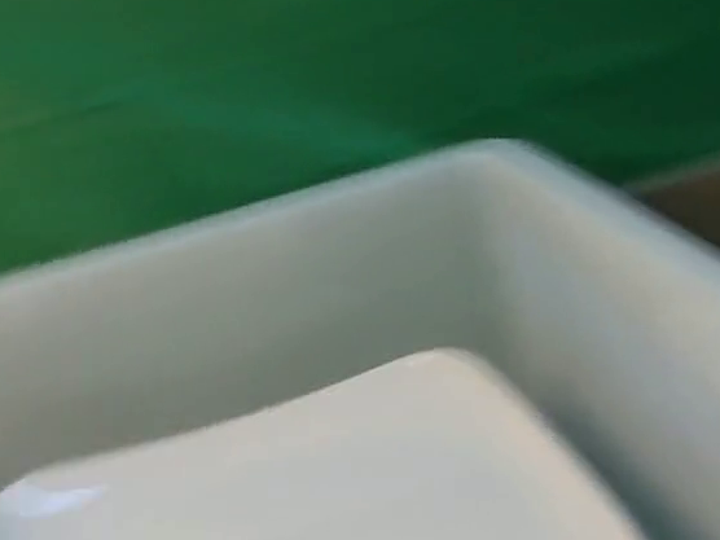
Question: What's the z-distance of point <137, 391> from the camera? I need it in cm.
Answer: 61.1 centimetres

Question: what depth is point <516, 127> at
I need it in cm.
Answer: 64.8 centimetres

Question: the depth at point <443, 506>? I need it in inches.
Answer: 18.9 inches

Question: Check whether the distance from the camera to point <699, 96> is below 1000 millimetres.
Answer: Yes

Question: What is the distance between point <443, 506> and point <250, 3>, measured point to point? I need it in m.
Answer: 0.272 metres

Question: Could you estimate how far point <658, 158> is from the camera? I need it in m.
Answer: 0.671 metres

